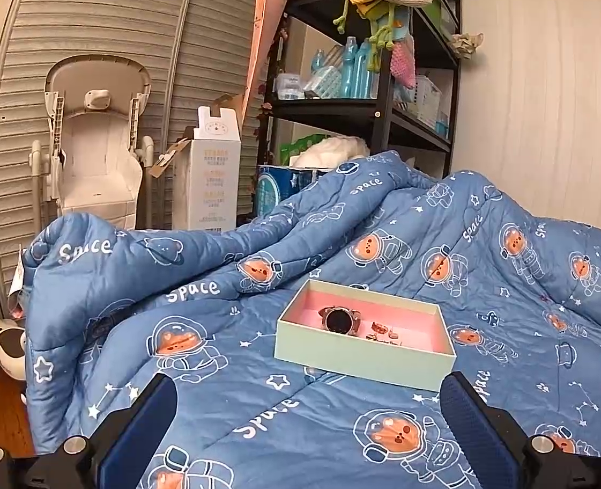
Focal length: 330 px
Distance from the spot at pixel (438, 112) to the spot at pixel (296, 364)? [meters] 1.381 m.
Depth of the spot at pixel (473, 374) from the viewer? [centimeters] 34.8 cm.
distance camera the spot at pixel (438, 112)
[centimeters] 132.9 cm.
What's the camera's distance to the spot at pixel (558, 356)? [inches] 15.0 in.
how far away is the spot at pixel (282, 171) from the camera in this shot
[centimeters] 77.4 cm.
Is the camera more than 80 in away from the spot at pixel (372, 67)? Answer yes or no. No.
